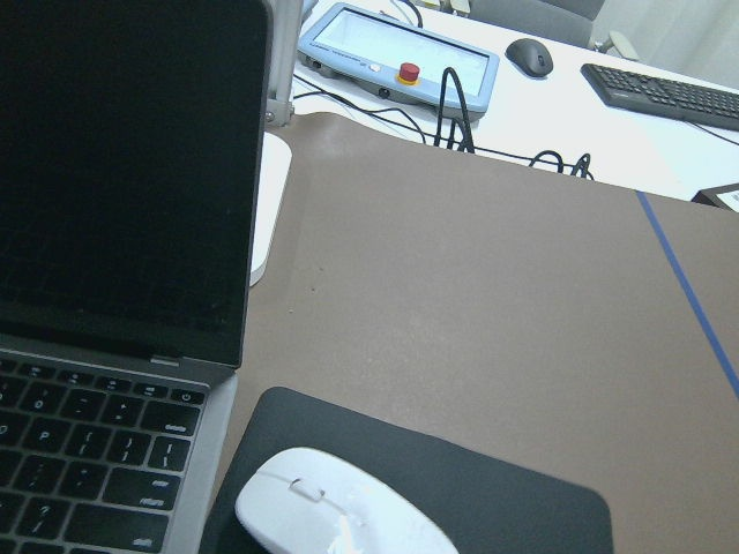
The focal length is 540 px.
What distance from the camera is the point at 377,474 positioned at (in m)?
0.28

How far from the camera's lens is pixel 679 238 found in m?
0.51

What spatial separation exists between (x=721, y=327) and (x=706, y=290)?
0.04 meters

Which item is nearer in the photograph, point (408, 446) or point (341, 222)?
point (408, 446)

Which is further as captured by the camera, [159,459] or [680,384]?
[680,384]

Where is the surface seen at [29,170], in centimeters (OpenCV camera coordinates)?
(-12.9, -4.2, 20.3)

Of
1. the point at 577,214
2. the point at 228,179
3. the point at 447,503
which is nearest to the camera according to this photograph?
the point at 228,179

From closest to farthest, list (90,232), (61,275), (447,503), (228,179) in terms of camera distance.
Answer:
(228,179) → (90,232) → (61,275) → (447,503)

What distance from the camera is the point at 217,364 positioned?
30.1cm

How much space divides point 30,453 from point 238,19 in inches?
8.52

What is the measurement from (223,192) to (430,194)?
28.4cm

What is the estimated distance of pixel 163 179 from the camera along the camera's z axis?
202mm

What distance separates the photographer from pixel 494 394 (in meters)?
0.34

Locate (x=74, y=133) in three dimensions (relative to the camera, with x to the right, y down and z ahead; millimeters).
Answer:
(-104, -52, 189)

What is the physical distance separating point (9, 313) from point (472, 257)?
305mm

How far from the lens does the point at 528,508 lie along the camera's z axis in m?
0.29

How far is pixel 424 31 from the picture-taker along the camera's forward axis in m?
0.83

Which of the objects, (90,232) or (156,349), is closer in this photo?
(90,232)

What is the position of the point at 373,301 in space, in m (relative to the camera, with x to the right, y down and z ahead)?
(0.003, 0.015, 0.366)

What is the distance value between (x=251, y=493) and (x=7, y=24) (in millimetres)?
206

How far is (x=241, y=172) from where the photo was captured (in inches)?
7.76

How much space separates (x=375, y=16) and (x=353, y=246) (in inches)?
22.71

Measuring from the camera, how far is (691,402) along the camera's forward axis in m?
0.37
